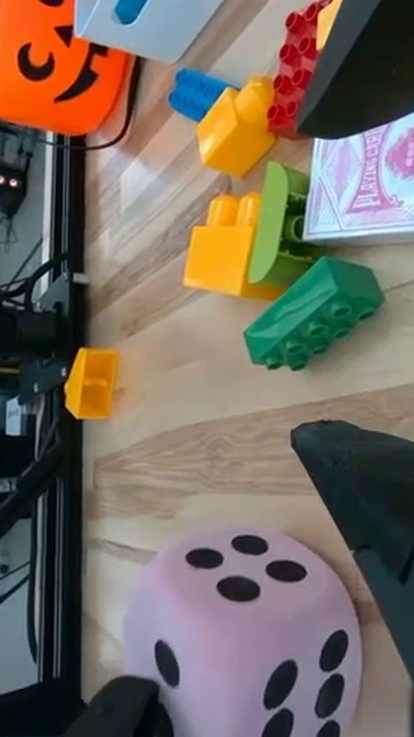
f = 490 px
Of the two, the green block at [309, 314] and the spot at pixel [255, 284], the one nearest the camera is the green block at [309, 314].
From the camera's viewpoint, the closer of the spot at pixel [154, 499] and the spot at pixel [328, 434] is the spot at pixel [328, 434].
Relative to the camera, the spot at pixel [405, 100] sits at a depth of 8.6 cm.
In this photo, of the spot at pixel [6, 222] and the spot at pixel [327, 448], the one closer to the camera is the spot at pixel [327, 448].
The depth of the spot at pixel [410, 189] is 18.7 cm.
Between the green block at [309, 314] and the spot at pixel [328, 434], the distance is 12.2 cm.
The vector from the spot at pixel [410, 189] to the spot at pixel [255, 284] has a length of 9.0 cm.
